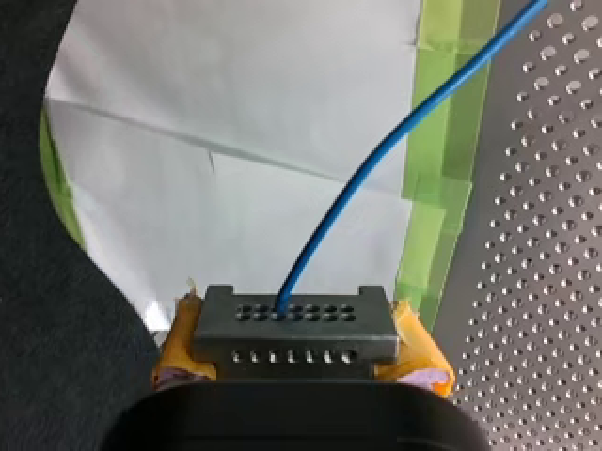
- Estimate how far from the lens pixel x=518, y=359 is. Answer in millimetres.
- 495 millimetres
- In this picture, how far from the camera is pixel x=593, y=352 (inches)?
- 18.2 inches
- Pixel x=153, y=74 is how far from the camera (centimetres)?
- 50.7 centimetres
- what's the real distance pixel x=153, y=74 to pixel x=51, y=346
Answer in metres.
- 0.311 metres
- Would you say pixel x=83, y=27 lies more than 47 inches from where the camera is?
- No
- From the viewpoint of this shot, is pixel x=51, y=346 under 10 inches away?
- No
